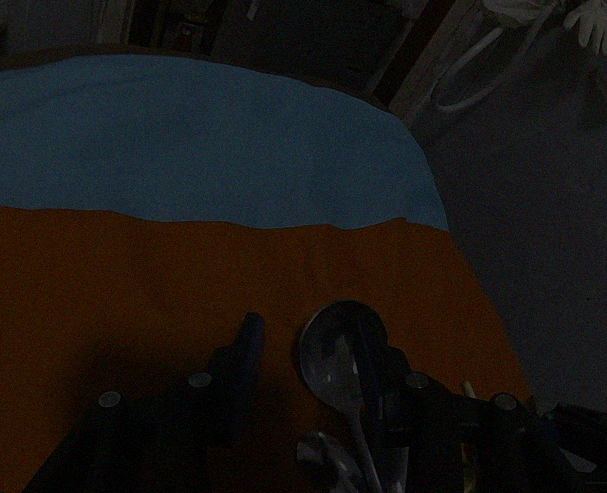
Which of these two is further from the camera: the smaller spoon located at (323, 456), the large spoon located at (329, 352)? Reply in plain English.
Looking at the smaller spoon located at (323, 456) and the large spoon located at (329, 352), the one further back is the large spoon.
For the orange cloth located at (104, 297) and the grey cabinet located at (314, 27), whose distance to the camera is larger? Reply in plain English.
Between the orange cloth located at (104, 297) and the grey cabinet located at (314, 27), the object deeper in the scene is the grey cabinet.
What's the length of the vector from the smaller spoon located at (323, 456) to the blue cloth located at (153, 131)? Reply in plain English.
A string stretched from the smaller spoon located at (323, 456) to the blue cloth located at (153, 131) would measure 18.2 centimetres.
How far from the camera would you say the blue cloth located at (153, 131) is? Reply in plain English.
In this image, the depth of the blue cloth located at (153, 131) is roughly 15.2 centimetres.
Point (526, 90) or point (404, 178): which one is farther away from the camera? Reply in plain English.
Of point (526, 90) and point (404, 178), the one sitting further away is point (526, 90).
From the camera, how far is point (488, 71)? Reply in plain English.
Along the camera's viewing axis, point (488, 71) is 57.8 centimetres out.
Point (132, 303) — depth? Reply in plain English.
The estimated depth of point (132, 303) from the camera is 10.4 centimetres.
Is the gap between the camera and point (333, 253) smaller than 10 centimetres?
nope
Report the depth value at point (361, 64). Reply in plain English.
Point (361, 64) sits 95.3 centimetres from the camera.
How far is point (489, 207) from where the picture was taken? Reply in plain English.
The camera is separated from point (489, 207) by 64.9 centimetres.
